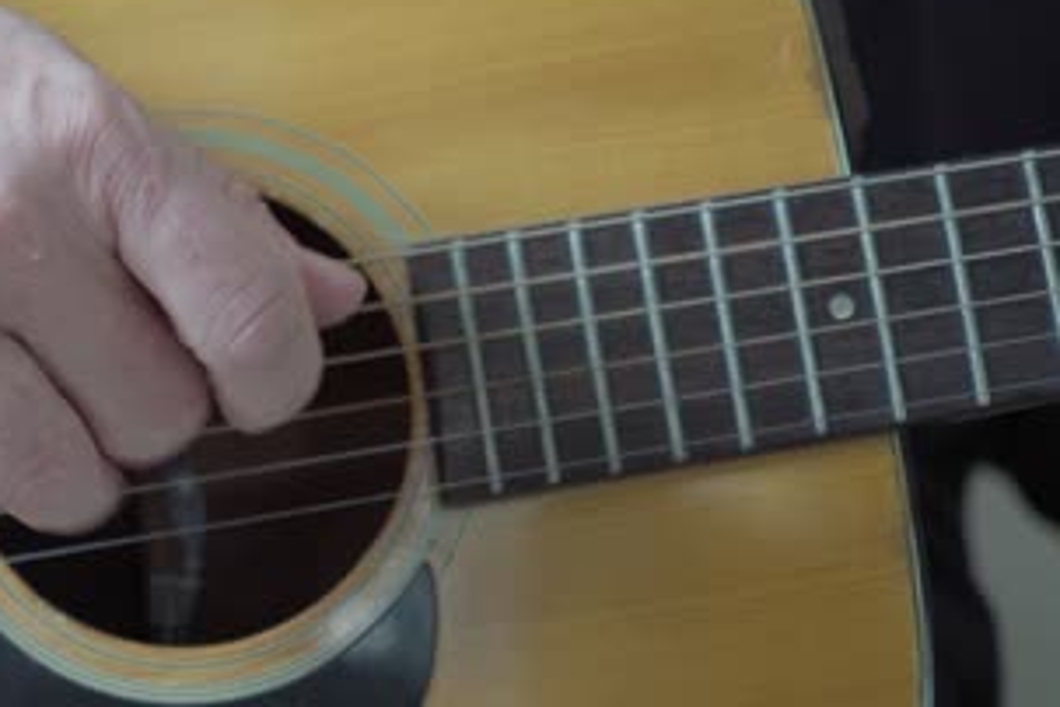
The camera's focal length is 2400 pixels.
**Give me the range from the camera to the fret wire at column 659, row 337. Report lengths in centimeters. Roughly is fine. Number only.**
50

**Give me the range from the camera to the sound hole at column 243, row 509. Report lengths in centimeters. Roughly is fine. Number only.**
56

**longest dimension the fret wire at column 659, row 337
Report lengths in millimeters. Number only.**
53

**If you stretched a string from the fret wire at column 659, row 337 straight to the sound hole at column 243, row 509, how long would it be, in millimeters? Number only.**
114

